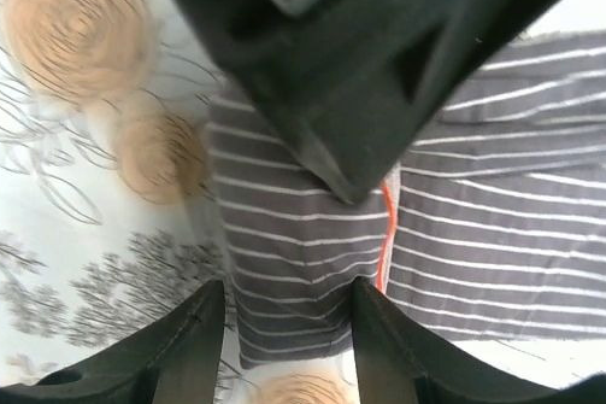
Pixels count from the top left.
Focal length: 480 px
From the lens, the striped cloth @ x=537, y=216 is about 6.4 inches away.
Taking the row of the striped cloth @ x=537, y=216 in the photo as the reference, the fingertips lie below it.
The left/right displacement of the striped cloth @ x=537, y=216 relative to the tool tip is 3.4 inches to the right.
